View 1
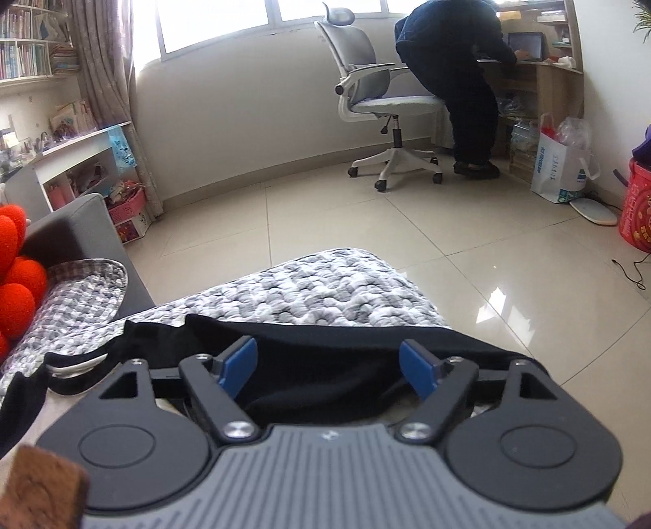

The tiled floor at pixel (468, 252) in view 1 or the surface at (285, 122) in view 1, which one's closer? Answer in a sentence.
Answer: That would be the tiled floor at pixel (468, 252) in view 1.
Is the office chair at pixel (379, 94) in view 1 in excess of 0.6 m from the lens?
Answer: Yep.
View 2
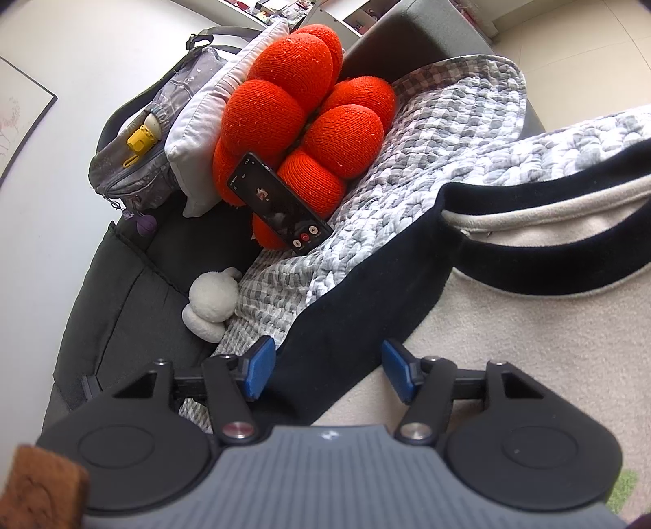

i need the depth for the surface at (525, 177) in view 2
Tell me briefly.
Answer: 0.15 m, roughly.
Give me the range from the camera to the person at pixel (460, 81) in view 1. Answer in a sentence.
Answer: The person at pixel (460, 81) in view 1 sits about 1.28 m away.
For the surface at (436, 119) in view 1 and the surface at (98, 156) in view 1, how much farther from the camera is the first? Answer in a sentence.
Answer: The surface at (436, 119) in view 1 is farther by 0.50 m.
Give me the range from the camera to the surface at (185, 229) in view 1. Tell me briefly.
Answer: 1.61 m, roughly.
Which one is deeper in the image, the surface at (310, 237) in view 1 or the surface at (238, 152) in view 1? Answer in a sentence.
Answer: The surface at (238, 152) in view 1 is deeper.
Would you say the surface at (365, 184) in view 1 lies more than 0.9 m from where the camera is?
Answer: Yep.
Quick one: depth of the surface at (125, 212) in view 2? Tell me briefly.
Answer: Roughly 0.57 m.
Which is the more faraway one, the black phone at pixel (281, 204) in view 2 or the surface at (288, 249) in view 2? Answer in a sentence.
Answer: I think the surface at (288, 249) in view 2.
